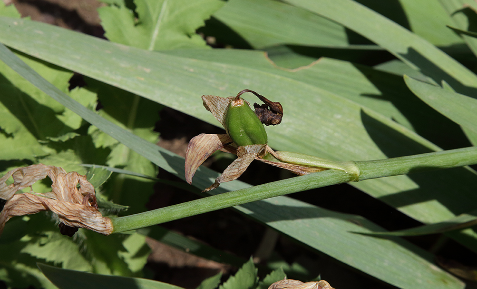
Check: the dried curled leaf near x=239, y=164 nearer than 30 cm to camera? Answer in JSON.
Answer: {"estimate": true}
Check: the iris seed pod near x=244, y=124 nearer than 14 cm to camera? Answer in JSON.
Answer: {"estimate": false}
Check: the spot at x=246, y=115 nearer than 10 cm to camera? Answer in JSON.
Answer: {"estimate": false}
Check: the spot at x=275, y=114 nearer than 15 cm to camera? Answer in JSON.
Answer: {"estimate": false}
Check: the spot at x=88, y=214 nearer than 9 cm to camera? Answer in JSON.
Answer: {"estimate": false}
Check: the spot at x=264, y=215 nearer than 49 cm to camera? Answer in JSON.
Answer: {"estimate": true}
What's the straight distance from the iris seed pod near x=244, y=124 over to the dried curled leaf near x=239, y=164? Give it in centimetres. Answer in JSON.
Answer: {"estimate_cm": 2.2}
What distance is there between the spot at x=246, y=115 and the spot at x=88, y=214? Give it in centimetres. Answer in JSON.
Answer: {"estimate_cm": 10.0}
